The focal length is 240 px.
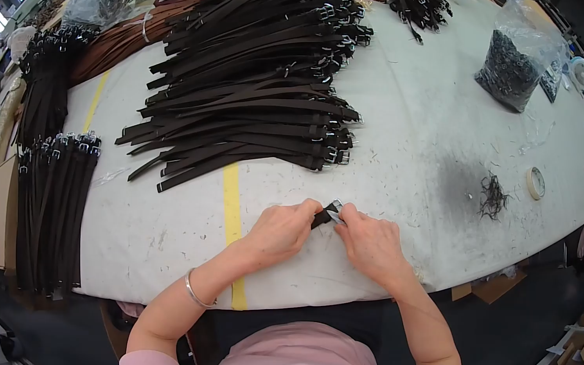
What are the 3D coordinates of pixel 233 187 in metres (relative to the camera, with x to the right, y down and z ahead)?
(-0.090, 0.007, 0.358)

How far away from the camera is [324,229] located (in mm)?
342

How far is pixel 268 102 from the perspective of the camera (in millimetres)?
356

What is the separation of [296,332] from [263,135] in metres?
0.35

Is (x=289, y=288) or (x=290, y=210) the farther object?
(x=289, y=288)

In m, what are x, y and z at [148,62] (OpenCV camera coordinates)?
(-0.329, -0.285, 0.433)

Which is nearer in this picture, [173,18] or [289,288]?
[289,288]

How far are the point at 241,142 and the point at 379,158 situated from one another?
22.4 cm

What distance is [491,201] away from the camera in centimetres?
37.8

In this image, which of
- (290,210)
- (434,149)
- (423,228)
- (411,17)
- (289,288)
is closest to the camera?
(290,210)

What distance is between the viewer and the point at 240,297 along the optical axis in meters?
0.31

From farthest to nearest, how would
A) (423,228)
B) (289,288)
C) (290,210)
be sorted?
(423,228) > (289,288) > (290,210)

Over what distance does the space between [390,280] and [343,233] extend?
0.09m

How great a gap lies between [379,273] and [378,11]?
62.8 cm

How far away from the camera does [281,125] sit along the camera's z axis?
1.181 feet

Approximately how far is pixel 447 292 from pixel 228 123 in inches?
43.69

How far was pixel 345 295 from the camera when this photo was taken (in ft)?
1.05

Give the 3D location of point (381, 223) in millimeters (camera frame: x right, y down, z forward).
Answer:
(115, 52, 291)

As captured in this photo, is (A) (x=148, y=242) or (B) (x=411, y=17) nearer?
(A) (x=148, y=242)

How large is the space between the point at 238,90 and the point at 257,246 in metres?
0.25

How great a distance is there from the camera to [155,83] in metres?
0.40

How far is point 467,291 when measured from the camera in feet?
2.74

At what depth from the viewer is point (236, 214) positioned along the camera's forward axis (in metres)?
0.35
